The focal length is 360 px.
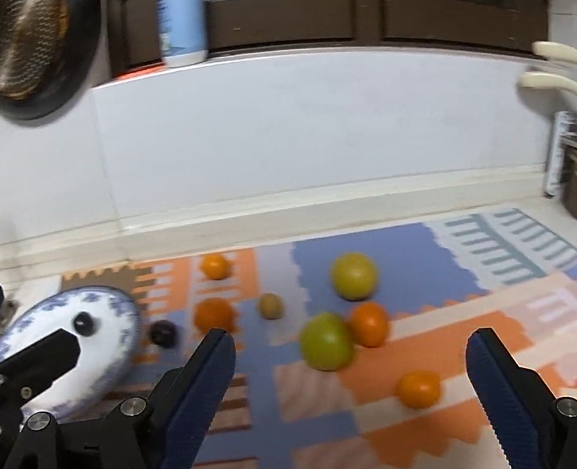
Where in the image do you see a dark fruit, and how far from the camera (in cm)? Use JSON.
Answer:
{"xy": [164, 332], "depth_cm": 33.0}

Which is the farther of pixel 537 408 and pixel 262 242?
pixel 262 242

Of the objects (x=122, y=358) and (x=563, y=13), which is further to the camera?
(x=563, y=13)

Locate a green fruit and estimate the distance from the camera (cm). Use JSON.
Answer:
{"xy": [326, 340], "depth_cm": 27.5}

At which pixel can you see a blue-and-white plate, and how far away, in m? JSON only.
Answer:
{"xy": [121, 327], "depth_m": 0.354}

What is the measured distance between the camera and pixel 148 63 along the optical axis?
17.87 inches

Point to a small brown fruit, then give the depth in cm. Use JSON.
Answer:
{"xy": [272, 305], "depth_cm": 35.6}

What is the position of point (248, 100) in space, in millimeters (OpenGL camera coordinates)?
(-54, 167, -436)

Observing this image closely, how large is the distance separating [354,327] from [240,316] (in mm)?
126

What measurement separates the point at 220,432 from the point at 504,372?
23.4 cm

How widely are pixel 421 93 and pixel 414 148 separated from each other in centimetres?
8.2

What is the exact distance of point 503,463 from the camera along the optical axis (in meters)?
0.183

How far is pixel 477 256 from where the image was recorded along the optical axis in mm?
411

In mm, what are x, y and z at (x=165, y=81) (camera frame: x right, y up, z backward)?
(-160, 186, -408)

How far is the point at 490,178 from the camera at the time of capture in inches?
20.61

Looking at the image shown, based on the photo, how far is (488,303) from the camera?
0.335 meters

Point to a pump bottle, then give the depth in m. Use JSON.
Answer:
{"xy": [181, 8], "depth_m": 0.374}

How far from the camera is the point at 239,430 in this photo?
24.9 centimetres

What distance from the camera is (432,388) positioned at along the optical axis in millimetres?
234

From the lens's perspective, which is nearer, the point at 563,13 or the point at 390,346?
the point at 390,346

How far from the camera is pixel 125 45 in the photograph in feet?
1.422

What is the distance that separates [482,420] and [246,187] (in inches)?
15.52

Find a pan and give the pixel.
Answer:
(32,44)
